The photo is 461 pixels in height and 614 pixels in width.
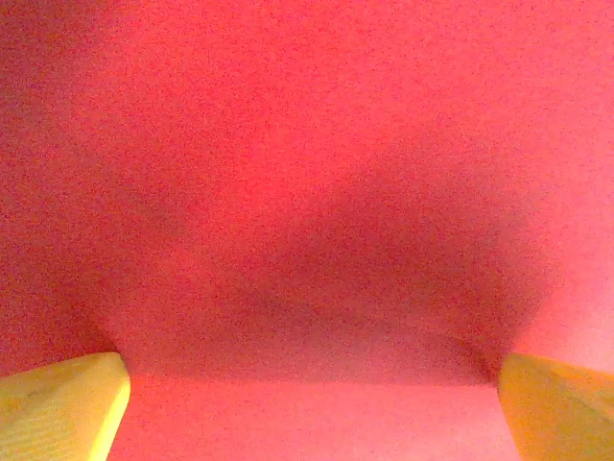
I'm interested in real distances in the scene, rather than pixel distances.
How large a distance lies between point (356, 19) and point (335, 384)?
3.22 inches

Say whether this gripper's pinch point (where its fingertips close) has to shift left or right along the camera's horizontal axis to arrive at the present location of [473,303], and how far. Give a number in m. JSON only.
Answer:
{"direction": "right", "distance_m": 0.038}

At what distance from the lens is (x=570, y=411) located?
0.070 m

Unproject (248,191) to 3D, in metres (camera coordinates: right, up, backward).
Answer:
(-0.012, 0.008, -0.078)

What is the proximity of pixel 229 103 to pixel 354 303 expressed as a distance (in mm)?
51

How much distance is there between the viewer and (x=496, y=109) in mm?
72

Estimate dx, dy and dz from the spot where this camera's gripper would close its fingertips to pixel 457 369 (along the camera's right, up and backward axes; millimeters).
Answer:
(37, 0, -1)

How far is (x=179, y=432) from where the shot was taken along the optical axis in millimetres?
102

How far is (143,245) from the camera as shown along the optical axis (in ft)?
0.269

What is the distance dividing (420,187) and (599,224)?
41 mm

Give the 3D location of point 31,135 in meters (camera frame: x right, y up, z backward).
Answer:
(-0.054, 0.019, -0.073)

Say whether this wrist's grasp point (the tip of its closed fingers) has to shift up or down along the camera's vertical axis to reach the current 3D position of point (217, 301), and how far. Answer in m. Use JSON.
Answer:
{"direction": "up", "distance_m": 0.019}

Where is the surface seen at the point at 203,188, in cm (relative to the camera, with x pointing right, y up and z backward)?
(-2.1, 0.9, -7.7)

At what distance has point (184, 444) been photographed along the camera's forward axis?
0.103 metres

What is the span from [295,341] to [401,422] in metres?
0.039

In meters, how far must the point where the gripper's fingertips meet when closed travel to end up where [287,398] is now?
0.011

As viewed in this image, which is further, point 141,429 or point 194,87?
point 141,429

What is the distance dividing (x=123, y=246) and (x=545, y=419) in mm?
96

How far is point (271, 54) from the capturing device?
0.225ft

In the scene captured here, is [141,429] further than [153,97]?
Yes

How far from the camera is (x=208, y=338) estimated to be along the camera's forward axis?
0.091m

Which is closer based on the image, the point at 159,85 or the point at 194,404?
the point at 159,85

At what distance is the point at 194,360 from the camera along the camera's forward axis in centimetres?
9.3

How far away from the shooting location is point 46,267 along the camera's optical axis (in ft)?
0.274

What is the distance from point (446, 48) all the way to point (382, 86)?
0.013m
